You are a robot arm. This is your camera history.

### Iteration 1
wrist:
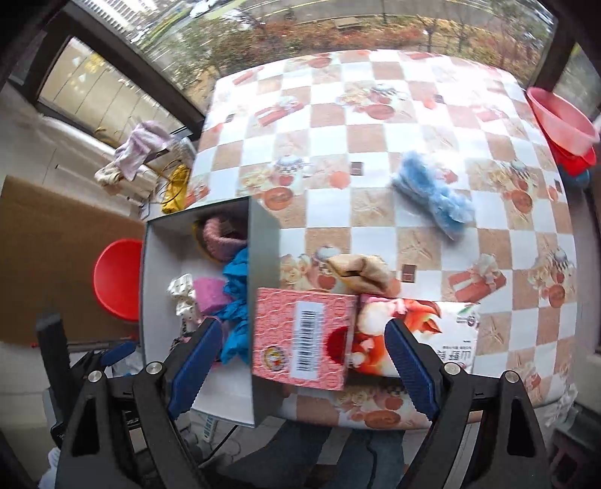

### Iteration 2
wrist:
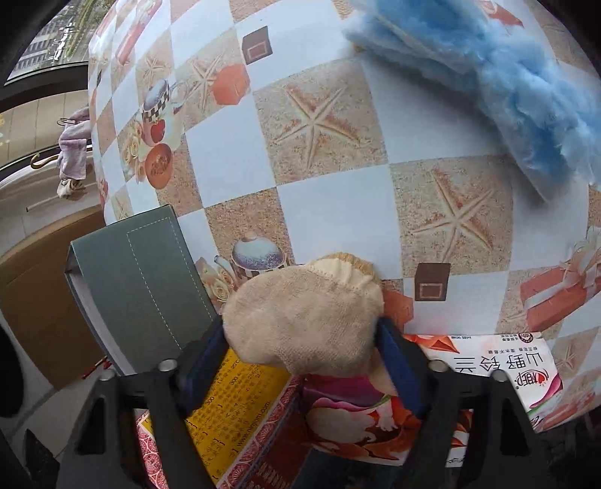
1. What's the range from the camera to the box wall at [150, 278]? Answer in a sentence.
The camera is separated from the box wall at [150, 278] by 0.154 metres.
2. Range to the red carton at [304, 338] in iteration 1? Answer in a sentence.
The distance between the lens and the red carton at [304, 338] in iteration 1 is 0.171 metres.
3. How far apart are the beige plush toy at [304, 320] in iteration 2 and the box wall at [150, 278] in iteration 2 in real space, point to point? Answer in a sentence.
The beige plush toy at [304, 320] in iteration 2 and the box wall at [150, 278] in iteration 2 are 0.134 metres apart.
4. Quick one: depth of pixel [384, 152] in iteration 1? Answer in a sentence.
The distance between the lens and pixel [384, 152] in iteration 1 is 0.331 metres.
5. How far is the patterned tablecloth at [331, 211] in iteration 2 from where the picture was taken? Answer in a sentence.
In camera coordinates, the patterned tablecloth at [331, 211] in iteration 2 has a depth of 0.125 metres.
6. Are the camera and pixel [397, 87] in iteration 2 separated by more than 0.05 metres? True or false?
True
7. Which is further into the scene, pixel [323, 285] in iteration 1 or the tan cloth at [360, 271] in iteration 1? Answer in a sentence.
Comparing how far pixel [323, 285] in iteration 1 and the tan cloth at [360, 271] in iteration 1 are from the camera, the farther is pixel [323, 285] in iteration 1.
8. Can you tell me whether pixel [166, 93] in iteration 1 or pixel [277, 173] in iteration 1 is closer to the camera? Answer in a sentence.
Between pixel [166, 93] in iteration 1 and pixel [277, 173] in iteration 1, the one that comes first in depth is pixel [277, 173] in iteration 1.
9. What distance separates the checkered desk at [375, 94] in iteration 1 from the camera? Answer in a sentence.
The checkered desk at [375, 94] in iteration 1 is at a depth of 0.350 metres.
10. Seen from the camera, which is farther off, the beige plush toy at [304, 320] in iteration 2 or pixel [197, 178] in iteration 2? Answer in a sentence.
Of the two, the beige plush toy at [304, 320] in iteration 2 and pixel [197, 178] in iteration 2, the farther is pixel [197, 178] in iteration 2.
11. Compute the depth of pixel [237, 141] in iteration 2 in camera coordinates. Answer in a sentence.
The distance from the camera to pixel [237, 141] in iteration 2 is 0.130 metres.
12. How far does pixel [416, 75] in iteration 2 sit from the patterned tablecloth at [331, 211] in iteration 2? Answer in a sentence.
The vector from the patterned tablecloth at [331, 211] in iteration 2 to pixel [416, 75] in iteration 2 has a length of 0.089 metres.
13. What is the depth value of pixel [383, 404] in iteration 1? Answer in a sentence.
The z-distance from the camera to pixel [383, 404] in iteration 1 is 0.267 metres.
